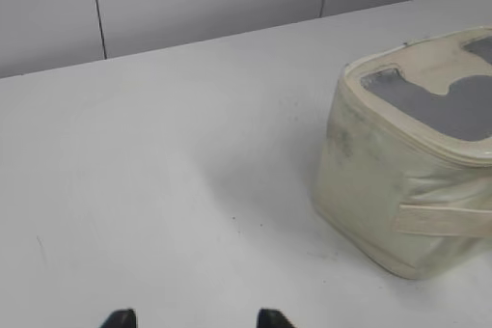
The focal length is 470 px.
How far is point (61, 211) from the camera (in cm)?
48.9
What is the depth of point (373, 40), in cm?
71.6
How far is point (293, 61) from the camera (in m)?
0.682
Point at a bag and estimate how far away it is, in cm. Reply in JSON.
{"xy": [405, 163], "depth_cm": 34.5}
